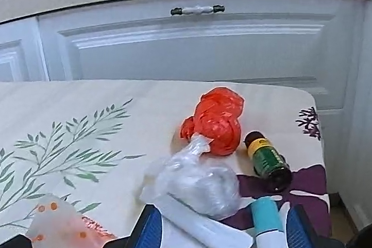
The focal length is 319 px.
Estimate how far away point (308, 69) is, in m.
0.769
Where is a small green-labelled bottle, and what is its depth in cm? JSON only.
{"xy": [267, 159], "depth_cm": 24.9}
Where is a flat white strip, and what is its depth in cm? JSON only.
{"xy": [207, 229], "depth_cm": 20.2}
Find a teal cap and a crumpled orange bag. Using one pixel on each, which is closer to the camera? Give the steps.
Teal cap: at (266, 216), depth ≈ 20.7 cm
Crumpled orange bag: at (215, 121), depth ≈ 27.6 cm
Compare the depths: 20.7 < 27.6
Closer: teal cap
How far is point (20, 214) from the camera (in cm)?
22.0
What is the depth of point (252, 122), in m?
0.349
